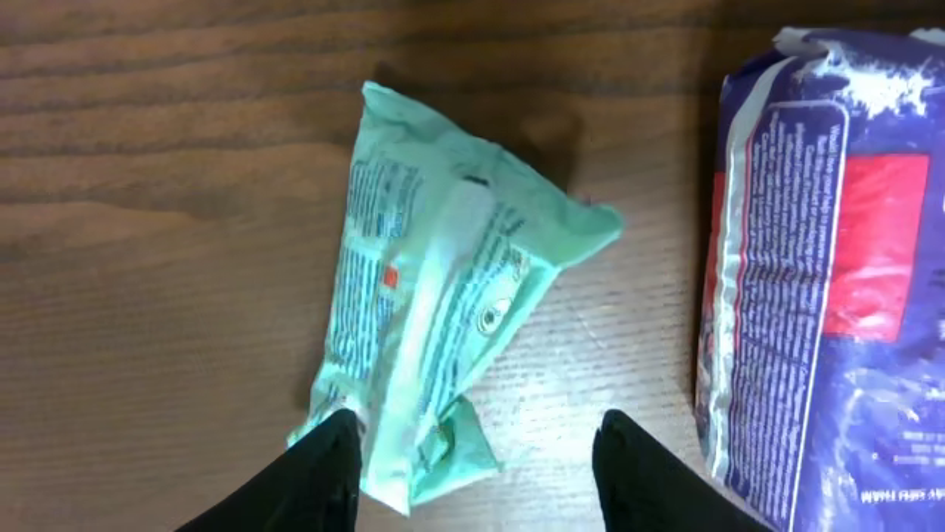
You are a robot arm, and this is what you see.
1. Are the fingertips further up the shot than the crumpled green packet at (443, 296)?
no
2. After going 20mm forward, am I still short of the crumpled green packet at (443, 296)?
yes
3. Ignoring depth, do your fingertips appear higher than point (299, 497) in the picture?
yes
